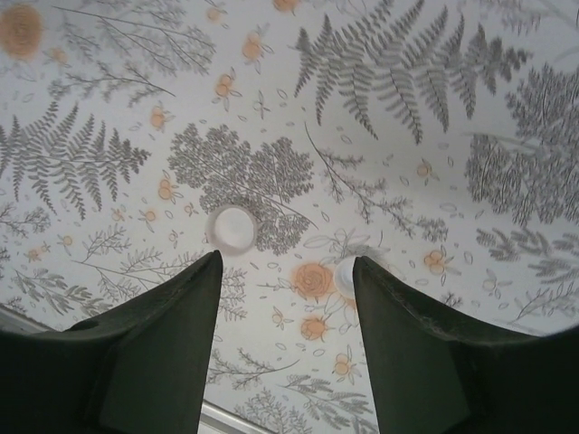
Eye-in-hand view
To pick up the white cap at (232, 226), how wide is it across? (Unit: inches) 1.7 in
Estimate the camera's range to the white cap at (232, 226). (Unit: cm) 28.4 cm
